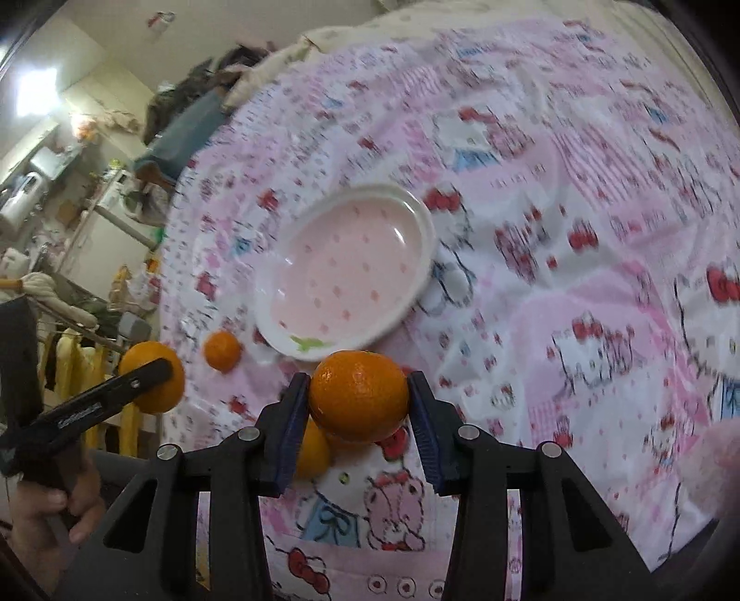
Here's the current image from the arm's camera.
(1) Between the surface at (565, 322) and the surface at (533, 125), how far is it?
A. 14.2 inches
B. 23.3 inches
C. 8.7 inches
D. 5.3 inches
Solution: C
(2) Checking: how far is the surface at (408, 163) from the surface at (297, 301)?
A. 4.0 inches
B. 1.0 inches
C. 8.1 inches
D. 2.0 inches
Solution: C
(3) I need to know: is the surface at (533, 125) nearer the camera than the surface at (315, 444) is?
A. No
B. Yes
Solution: A
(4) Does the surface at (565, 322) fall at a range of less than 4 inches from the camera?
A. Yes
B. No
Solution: B
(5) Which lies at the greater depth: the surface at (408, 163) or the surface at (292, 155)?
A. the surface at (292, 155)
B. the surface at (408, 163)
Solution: A
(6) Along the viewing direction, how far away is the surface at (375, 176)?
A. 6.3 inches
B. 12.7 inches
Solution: B
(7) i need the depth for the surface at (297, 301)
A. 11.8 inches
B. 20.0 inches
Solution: A
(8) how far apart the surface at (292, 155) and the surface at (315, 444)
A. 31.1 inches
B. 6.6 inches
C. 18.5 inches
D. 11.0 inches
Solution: C
